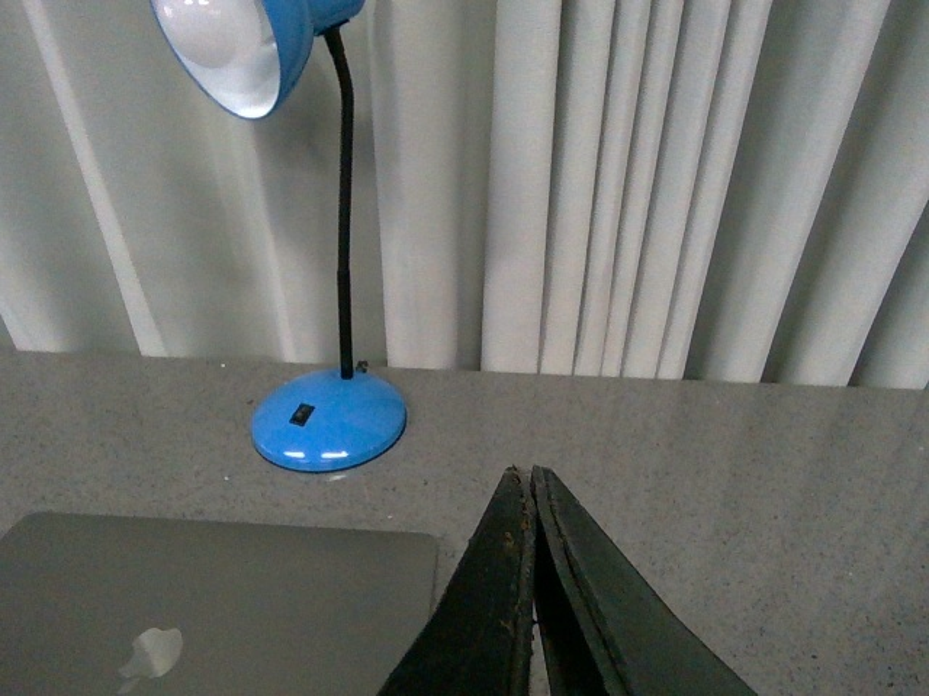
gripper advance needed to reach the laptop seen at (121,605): 15.7 cm
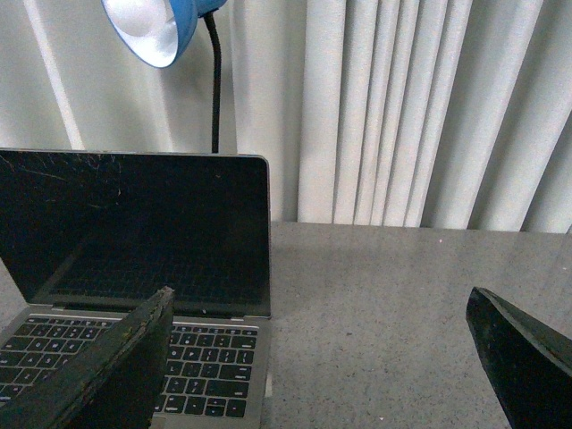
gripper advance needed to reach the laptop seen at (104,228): 23.1 cm
